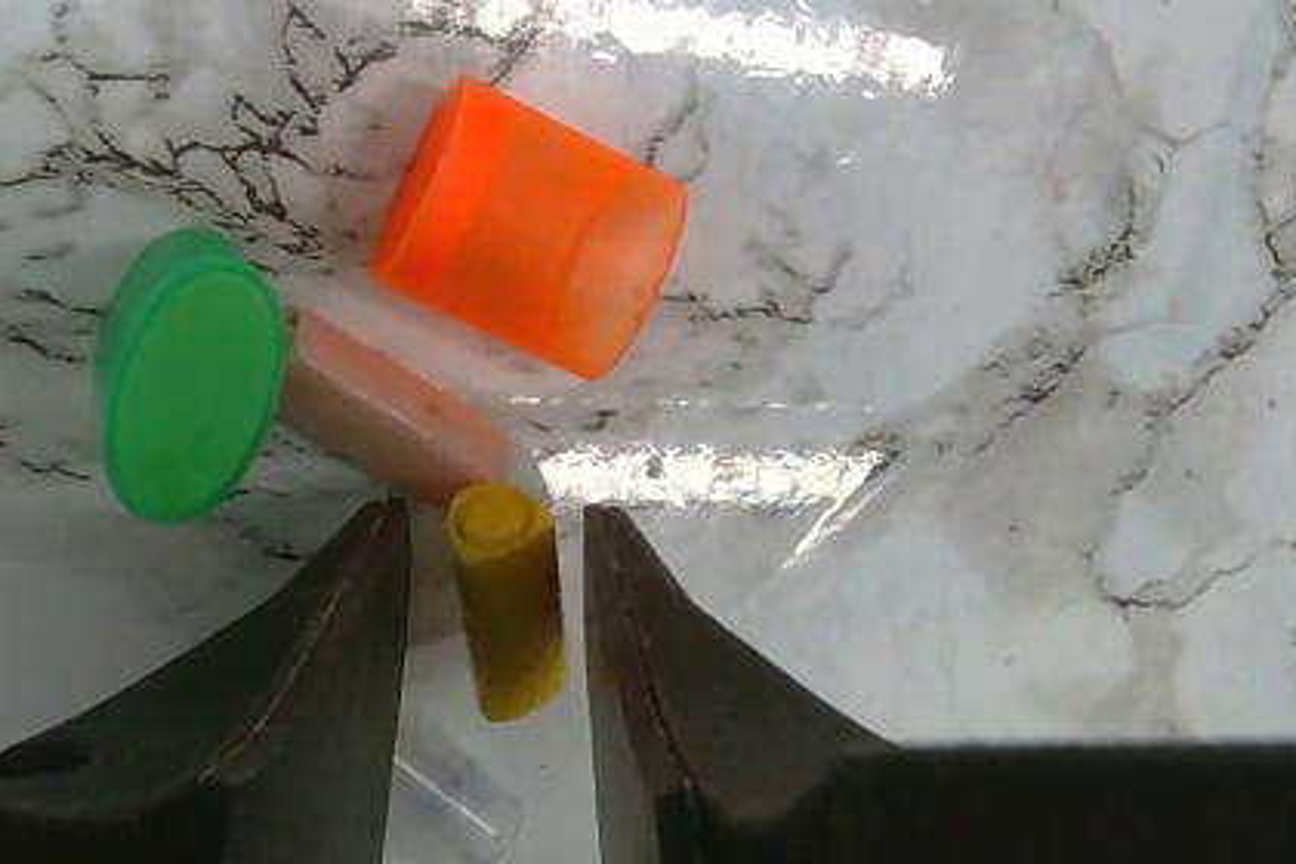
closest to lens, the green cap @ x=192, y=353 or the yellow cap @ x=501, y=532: The green cap.
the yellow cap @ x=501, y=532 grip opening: 1.1cm.
